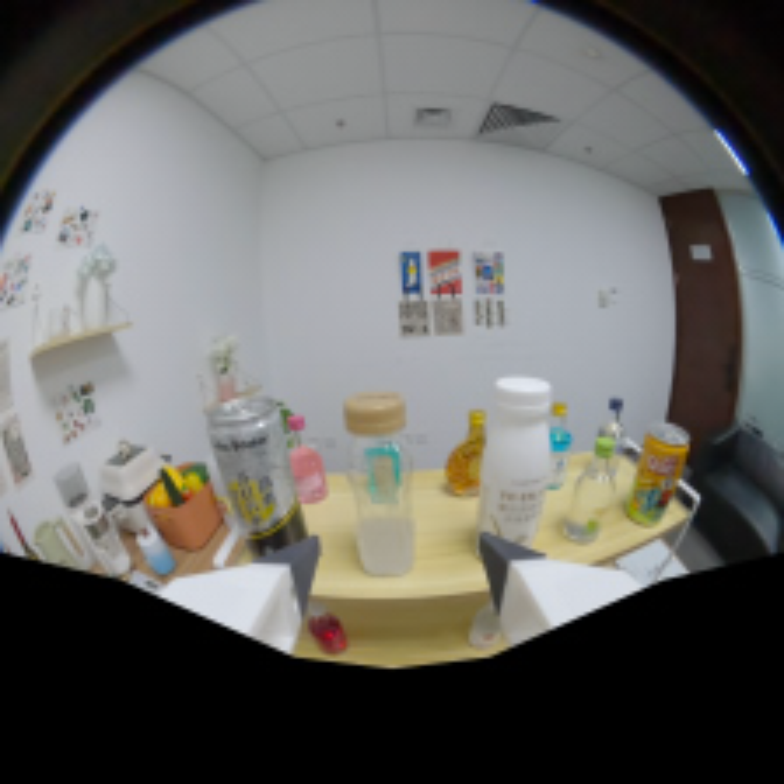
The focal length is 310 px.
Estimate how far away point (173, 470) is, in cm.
63.7
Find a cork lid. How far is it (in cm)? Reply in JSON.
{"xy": [376, 414], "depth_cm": 17.8}
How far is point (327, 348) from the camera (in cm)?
201.0
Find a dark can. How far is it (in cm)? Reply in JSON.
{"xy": [246, 477], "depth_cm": 18.1}
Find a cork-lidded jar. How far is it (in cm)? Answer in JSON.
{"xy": [379, 484], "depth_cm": 18.8}
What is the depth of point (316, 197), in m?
1.73
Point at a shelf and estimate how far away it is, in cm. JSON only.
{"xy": [421, 586], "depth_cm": 20.2}
